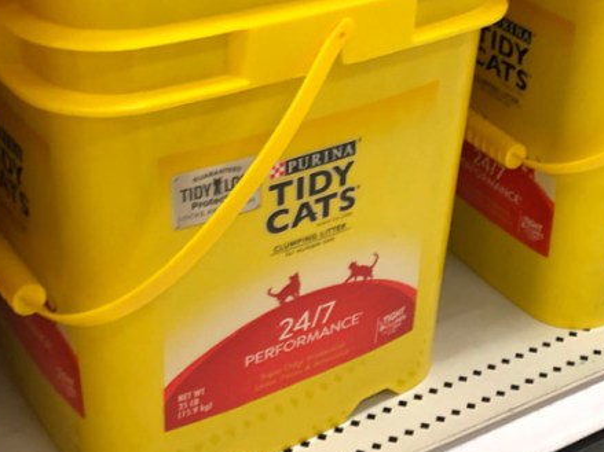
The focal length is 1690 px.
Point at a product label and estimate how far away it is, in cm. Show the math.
Pixel: (299, 278)
Endpoints: (169, 429), (431, 91)
Apparent size = √((431 - 169)² + (429 - 91)²) = 428 px
Physical size ≈ 26.4 cm
Depth = focal length × physical size / apparent size = 1690 × 26.4 / 428 = 104.2 cm
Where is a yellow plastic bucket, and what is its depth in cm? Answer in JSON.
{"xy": [218, 87], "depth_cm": 91.8}
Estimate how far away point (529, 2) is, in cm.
115.1
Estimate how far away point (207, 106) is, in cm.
93.2
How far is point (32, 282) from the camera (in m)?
1.001
